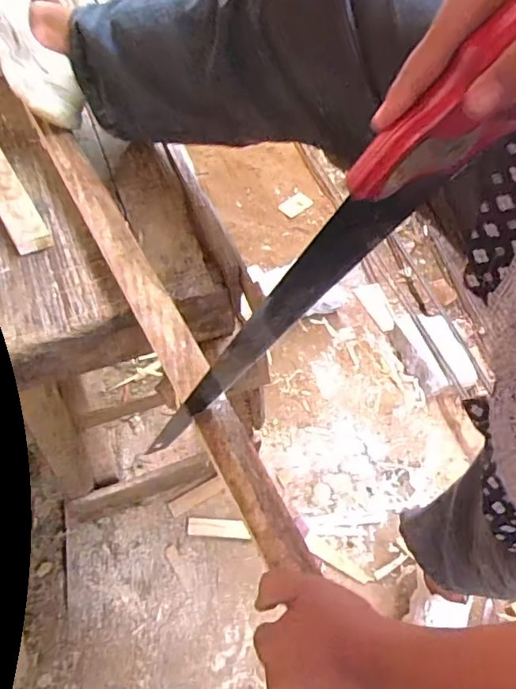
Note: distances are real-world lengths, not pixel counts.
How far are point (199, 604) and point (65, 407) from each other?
49.1cm

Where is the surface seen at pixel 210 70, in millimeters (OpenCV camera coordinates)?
(-48, -277, 529)

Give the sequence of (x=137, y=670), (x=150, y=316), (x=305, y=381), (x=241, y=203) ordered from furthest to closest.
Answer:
(x=241, y=203), (x=305, y=381), (x=137, y=670), (x=150, y=316)

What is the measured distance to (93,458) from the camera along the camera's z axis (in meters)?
1.044

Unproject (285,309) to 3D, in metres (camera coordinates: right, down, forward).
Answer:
(0.070, -0.090, 1.335)

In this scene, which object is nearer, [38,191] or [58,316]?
[58,316]

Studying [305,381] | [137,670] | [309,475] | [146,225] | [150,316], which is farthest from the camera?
[305,381]

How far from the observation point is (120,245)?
595mm

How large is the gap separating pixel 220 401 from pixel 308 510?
0.714m

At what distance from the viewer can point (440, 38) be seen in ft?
0.823

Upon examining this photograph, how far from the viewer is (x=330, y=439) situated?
1213mm

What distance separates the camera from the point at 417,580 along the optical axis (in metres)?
1.055

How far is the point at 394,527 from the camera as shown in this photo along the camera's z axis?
1.104 metres

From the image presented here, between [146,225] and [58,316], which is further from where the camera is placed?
[146,225]

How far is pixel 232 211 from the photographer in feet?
4.965

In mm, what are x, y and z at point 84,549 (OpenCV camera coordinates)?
(-354, 417, 1068)

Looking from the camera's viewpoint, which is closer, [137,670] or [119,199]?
[119,199]

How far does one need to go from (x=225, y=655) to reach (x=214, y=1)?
1.032 m

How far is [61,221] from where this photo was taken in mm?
666

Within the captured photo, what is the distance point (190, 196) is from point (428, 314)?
914 mm

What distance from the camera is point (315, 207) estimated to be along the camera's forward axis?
5.060ft

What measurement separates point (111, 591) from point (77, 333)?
0.680 metres

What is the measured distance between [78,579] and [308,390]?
0.642 meters
